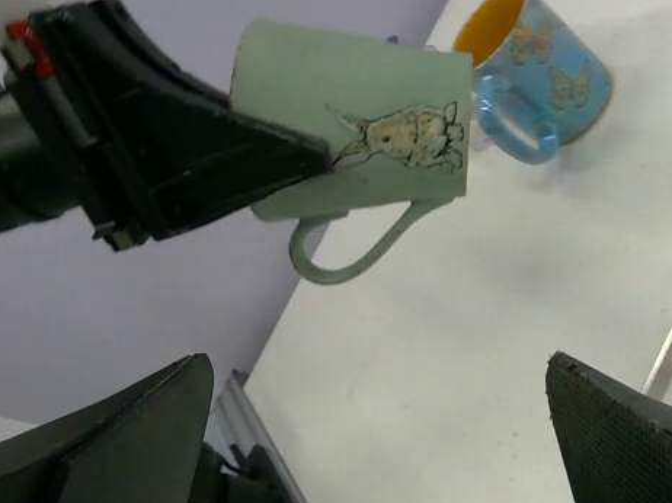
- Compared with the drawing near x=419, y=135, which side edge of the frame is the blue mug closer to, right or left?
- right
- Between the blue mug and the image centre, which has the smaller pixel x-coordinate, the object or the centre?
- the centre
- To touch the drawing, would the camera have to travel farther than the blue mug is from it?
- no
- Which of the drawing or the blue mug could a straight wire from the camera reach only using the longer length?
- the blue mug
